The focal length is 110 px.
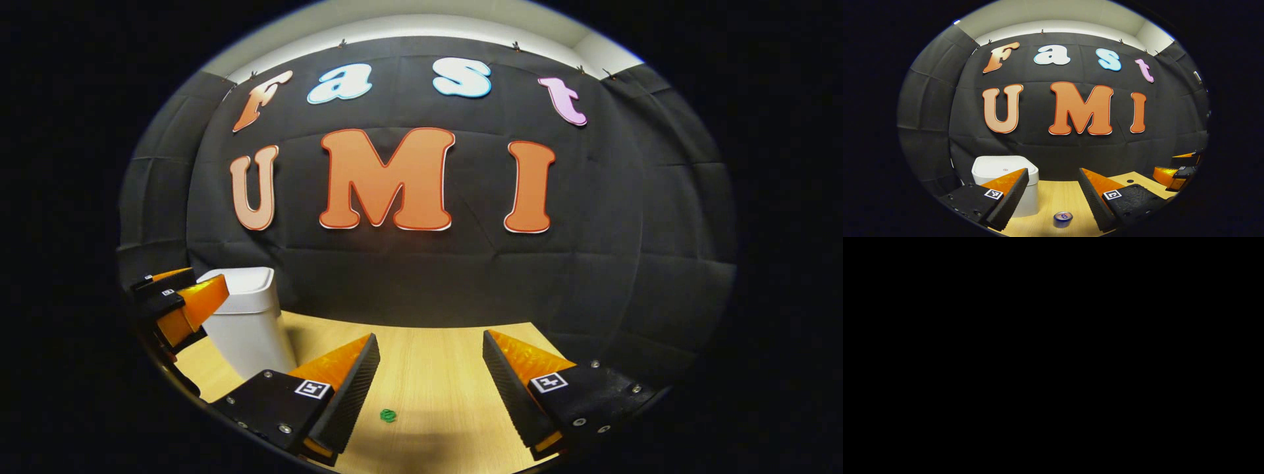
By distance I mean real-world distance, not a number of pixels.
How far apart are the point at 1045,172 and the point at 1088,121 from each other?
496 millimetres

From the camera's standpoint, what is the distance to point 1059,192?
54.8cm

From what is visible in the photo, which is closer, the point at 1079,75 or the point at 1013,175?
the point at 1013,175

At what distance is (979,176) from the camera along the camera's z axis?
22.4 centimetres

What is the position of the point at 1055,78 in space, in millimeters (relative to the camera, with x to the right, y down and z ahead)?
(13, -299, 613)

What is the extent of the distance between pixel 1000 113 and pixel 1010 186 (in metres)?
0.650

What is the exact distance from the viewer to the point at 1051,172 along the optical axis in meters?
0.664

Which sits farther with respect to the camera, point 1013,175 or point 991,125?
point 991,125

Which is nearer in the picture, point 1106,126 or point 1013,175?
point 1013,175

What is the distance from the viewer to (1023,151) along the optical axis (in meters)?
0.656

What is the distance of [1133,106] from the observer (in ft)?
1.902

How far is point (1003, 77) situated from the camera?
64.7cm

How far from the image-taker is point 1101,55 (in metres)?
0.612

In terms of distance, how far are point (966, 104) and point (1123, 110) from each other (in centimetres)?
117.2

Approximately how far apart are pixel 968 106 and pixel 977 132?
25.4cm

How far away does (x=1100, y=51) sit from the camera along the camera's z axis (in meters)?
0.616

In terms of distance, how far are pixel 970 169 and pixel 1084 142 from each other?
0.999 meters

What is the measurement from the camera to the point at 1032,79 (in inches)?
24.51

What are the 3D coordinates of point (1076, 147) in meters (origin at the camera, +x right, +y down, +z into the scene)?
(0.144, 0.192, 0.624)

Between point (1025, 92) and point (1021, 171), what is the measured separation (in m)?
0.575

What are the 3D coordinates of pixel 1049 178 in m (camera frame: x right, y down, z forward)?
(-0.026, 0.499, 0.680)
